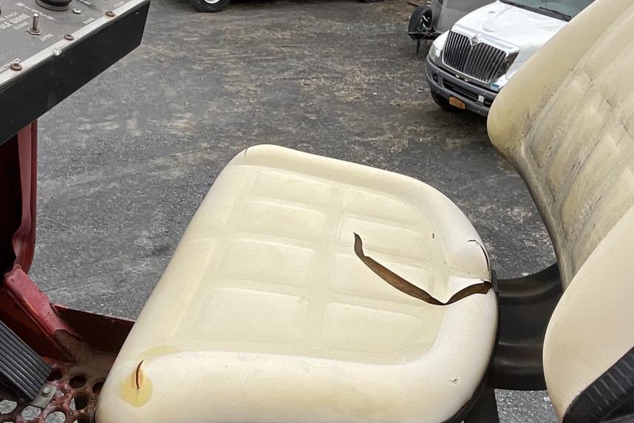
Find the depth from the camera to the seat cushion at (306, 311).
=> 90.3 centimetres.
